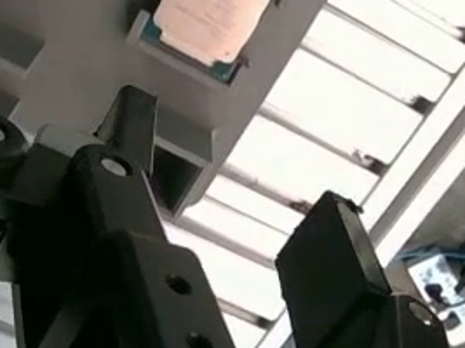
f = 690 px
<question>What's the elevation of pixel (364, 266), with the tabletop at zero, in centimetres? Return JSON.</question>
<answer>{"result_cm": 22.7}</answer>
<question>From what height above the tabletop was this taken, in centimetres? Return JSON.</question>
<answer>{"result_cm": 33.5}</answer>
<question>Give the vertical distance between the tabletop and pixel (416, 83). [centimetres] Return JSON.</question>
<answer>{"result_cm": 0.0}</answer>
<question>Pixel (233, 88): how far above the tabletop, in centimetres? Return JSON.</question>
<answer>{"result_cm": 1.7}</answer>
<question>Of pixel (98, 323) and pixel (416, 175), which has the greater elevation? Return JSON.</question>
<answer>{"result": "pixel (98, 323)"}</answer>
